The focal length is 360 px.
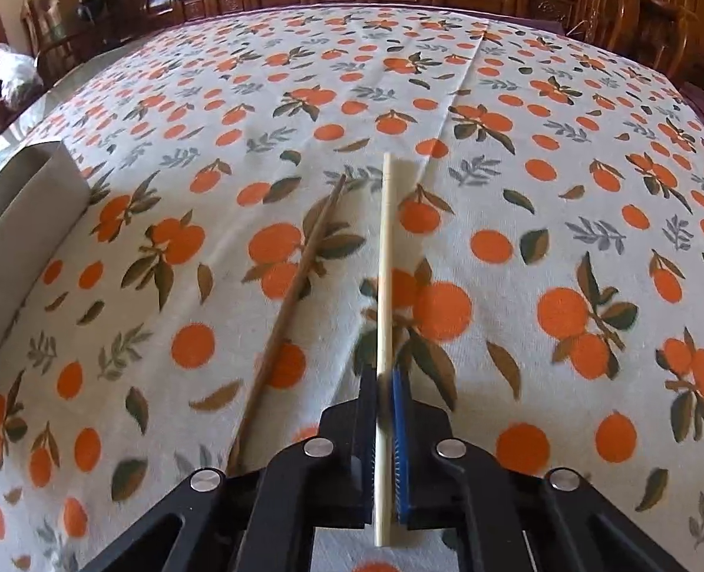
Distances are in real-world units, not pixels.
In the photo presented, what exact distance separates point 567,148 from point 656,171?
0.269 feet

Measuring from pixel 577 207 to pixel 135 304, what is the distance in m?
0.24

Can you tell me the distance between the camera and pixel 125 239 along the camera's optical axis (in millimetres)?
192

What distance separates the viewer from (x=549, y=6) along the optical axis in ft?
2.38

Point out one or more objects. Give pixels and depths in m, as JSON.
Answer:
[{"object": "brown chopstick", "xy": [292, 303], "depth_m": 0.154}, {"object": "pale chopstick", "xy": [384, 268], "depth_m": 0.154}]

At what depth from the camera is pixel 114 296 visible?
16.8cm

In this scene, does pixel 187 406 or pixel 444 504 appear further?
pixel 187 406

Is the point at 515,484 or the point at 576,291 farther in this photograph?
the point at 576,291

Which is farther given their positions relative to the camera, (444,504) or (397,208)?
(397,208)

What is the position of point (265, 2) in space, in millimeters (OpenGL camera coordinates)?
(-361, 1089, -1055)

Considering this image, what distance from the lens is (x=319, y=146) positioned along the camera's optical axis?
220 mm

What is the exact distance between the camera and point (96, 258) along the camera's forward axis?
18.7 cm

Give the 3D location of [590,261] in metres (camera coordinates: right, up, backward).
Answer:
(0.117, 0.013, -0.152)

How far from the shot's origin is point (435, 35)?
354mm

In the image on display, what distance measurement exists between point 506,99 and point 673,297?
0.20 metres

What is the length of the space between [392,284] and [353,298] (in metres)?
0.02

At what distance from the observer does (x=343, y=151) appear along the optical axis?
0.705 ft

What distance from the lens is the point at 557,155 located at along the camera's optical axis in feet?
0.66
